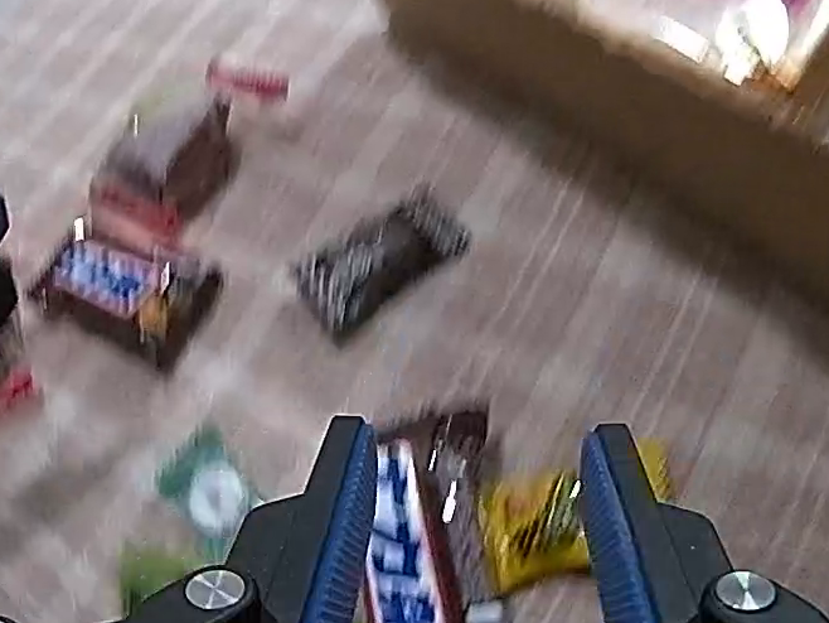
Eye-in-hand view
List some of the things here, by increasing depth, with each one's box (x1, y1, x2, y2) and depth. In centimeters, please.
yellow candy wrapper: [481, 439, 673, 595], 17.8 cm
green snack package: [120, 545, 203, 614], 18.7 cm
green snack package: [156, 424, 263, 560], 20.6 cm
black candy packet: [292, 185, 470, 339], 23.1 cm

